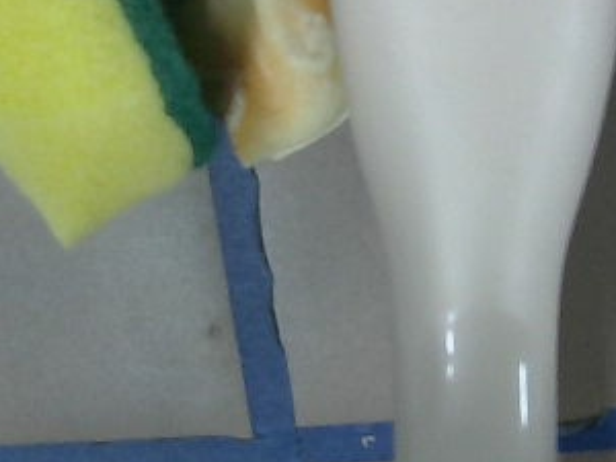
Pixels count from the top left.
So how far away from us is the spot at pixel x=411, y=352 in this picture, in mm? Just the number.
131

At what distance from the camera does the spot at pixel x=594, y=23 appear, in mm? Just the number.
119

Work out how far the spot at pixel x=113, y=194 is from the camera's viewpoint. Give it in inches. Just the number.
5.9

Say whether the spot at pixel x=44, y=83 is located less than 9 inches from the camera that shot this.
Yes.

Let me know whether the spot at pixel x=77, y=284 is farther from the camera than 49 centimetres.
No.

